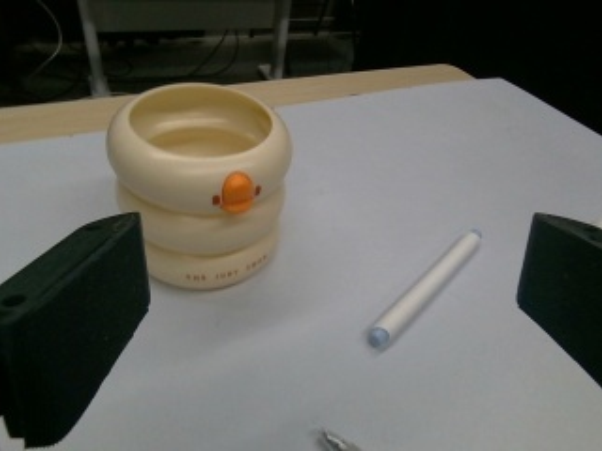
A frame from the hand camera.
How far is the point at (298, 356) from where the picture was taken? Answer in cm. 24.0
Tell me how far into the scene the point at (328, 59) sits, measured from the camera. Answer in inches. 84.3
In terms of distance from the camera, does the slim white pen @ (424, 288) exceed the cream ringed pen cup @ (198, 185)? Yes.
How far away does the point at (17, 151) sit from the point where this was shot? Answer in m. 0.335
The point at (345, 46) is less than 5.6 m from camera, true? Yes.
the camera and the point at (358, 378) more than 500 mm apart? No.
